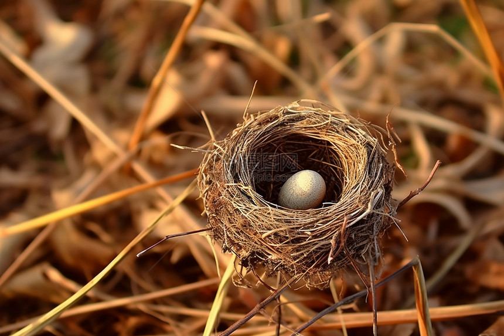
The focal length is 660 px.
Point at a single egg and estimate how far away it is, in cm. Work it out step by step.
Location: (302, 190)
Edges: (278, 203), (323, 180)
Size in pixels = sqrt((323 - 278)^2 + (203 - 180)^2) = 51 px
Physical size: about 2.5 cm
Depth = focal length * physical size / size in pixels = 660 * 2.5 / 51 = 32.4 cm
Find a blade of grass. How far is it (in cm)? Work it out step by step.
Location: (219, 298)
Edges: (206, 335), (234, 255)
Size in pixels = sqrt((234 - 206)^2 + (335 - 255)^2) = 85 px
Physical size: about 4.1 cm
Depth = focal length * physical size / size in pixels = 660 * 4.1 / 85 = 31.8 cm
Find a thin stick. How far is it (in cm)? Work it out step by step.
Location: (351, 298)
Edges: (290, 335), (417, 260)
Size in pixels = sqrt((417 - 290)^2 + (335 - 260)^2) = 147 px
Physical size: about 6.7 cm
Depth = focal length * physical size / size in pixels = 660 * 6.7 / 147 = 30.1 cm
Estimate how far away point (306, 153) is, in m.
0.364
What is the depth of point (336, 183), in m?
0.360
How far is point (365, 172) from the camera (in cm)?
31.0
